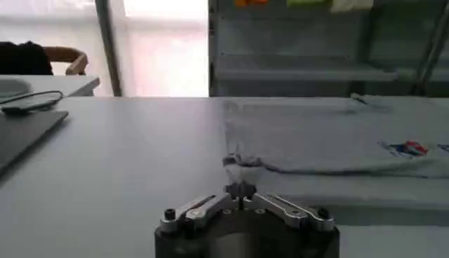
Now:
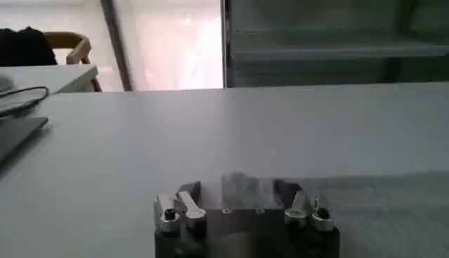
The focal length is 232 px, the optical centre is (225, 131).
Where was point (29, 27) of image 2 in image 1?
[29, 42]
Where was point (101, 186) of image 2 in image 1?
[113, 154]
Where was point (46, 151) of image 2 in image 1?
[69, 134]
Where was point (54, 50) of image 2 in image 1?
[52, 62]
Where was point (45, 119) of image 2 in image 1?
[67, 112]
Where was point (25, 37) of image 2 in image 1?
[26, 50]
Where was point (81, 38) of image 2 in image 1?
[80, 54]
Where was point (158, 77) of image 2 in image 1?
[148, 92]
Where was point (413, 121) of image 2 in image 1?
[337, 122]
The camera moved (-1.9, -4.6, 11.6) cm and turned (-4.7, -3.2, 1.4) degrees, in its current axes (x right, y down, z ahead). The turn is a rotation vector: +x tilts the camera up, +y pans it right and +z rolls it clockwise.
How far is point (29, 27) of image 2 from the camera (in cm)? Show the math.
Same point in image 1: (29, 42)
Lens distortion: small
With the camera's turn undone = (29, 42) rotated by (4.7, 3.2, -1.4) degrees = (42, 29)
Parallax in x = 42 - 29 = 13 px
Pixels from centre = 42 - 225 = -183 px
Depth = (focal length · move right - pixels from centre · move ahead) / parallax = (232 · (-1.9) - (-183) · 11.6) / 13 = (-440.8 - (-2122.8)) / 13 = 1682 / 13 = 129.4 cm
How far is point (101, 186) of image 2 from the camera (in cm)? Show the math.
Same point in image 1: (113, 154)
Lens distortion: small
With the camera's turn undone = (113, 154) rotated by (4.7, 3.2, -1.4) degrees = (129, 137)
Parallax in y = 137 - 186 = -49 px
Pixels from centre = 137 - 131 = 6 px
Depth = (focal length · move down - pixels from centre · move ahead) / parallax = (232 · (-4.6) - 6 · 11.6) / (-49) = (-1067.2 - 69.6) / (-49) = -1136.8 / (-49) = 23.2 cm
